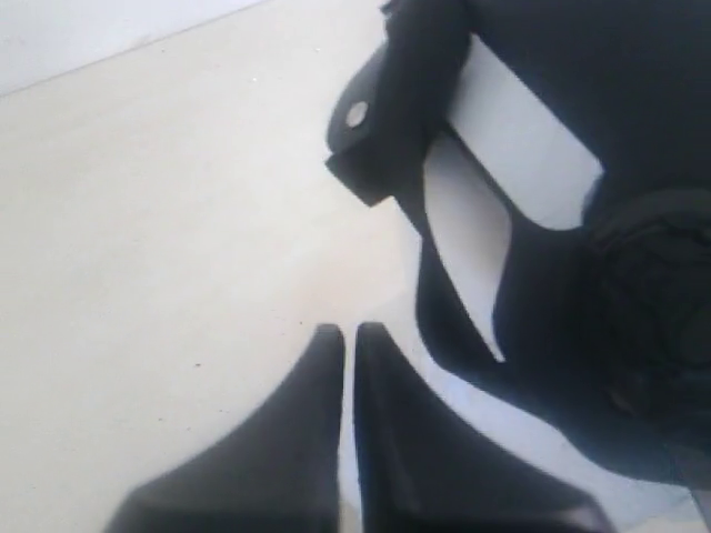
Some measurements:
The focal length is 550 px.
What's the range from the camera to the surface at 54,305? 17 inches
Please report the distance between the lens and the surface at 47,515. 14 inches
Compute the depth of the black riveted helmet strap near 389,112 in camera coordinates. 6 inches
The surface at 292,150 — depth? 22 inches
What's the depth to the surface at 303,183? 21 inches
